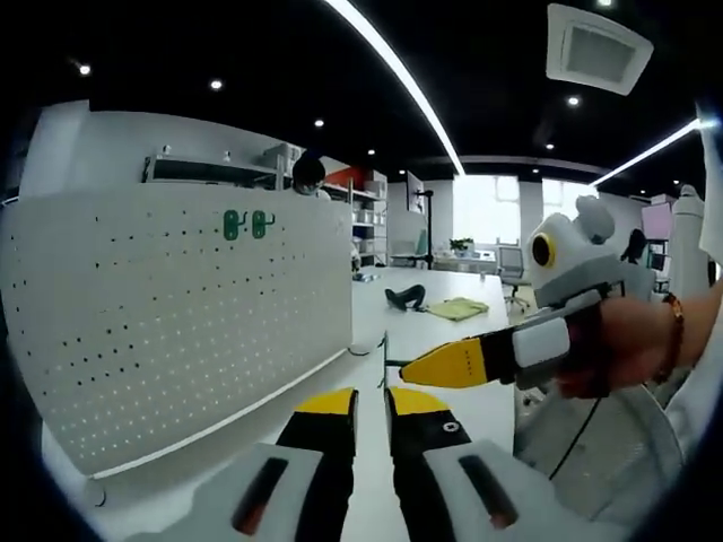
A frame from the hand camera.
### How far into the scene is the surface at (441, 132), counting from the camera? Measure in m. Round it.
3.0

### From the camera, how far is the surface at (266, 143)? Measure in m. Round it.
2.9

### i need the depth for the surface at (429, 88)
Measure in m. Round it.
2.3

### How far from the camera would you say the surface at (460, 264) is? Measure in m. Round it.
3.4

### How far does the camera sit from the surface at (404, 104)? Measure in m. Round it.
2.8

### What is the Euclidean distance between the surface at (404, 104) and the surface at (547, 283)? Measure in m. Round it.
3.7

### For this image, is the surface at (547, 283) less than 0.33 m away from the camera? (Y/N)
Y

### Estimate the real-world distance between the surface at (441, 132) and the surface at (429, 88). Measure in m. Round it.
0.8

